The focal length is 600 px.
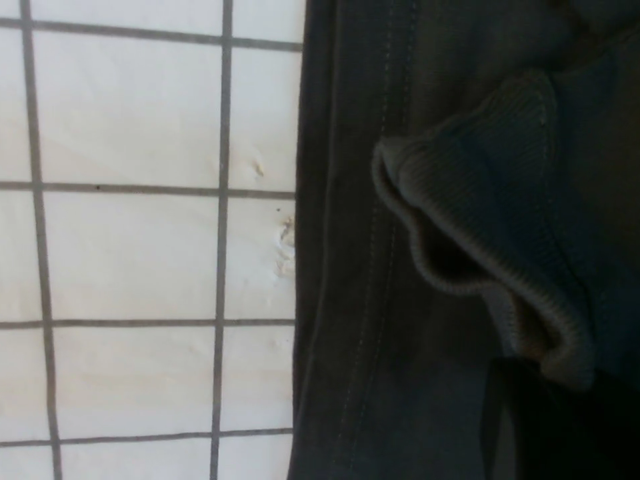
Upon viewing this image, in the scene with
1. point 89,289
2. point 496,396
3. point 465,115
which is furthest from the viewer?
point 89,289

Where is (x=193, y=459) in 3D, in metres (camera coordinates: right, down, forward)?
(-0.041, 0.071, 0.193)

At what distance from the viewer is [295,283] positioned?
0.180 m

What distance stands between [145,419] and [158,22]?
0.116m

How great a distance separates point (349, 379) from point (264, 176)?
6.5 centimetres

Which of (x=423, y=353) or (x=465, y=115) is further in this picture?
(x=423, y=353)

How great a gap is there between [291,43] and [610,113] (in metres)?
0.084

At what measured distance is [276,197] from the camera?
0.171m

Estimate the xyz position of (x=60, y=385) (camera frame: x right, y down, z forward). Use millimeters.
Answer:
(-76, 43, 177)

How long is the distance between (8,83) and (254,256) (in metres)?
0.077

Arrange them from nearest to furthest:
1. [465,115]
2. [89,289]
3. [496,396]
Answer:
[496,396] < [465,115] < [89,289]

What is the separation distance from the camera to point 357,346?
17.7 centimetres

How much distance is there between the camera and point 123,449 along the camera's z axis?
0.187 m

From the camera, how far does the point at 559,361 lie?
0.109m

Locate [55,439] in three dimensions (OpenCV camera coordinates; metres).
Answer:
(-0.080, 0.061, 0.182)

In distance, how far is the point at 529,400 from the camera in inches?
3.86

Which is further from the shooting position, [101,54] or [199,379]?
[199,379]

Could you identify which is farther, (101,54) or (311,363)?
(311,363)

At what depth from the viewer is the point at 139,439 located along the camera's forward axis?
0.187m

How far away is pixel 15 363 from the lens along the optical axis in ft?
0.566

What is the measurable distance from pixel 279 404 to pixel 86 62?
0.115 m

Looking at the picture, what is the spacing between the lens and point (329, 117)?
6.35 inches

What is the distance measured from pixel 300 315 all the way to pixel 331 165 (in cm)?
4.7
